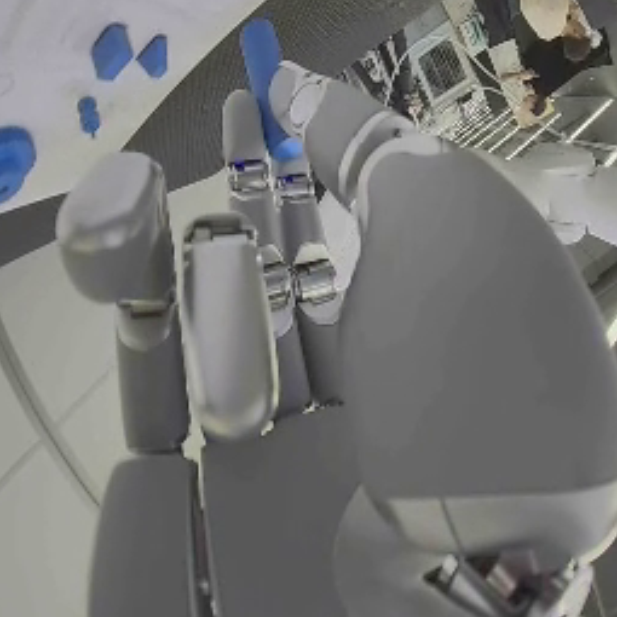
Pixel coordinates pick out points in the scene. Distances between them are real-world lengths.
Now find how far the point at column 581, row 214 is from the point at column 448, row 76.
Approx. 237.5 cm
The point at column 574, row 199 is how far from the camera?
Approx. 32.2 cm
What's the distance from my viewpoint to the point at column 180, row 129?
Approx. 36.4 cm
Find the distance between the point at column 439, row 59 and the camera.
Approx. 209.9 cm
what depth is the point at column 448, row 76 at
Approx. 211.3 cm
For the log: distance between the point at column 574, row 199 and the point at column 173, row 119?
Approx. 51.2 cm
Compute the depth of the point at column 581, row 214 in camera coordinates.
Approx. 32.1 cm
Does the gap between the lens and the point at column 535, row 182 exceed 25 cm?
Yes
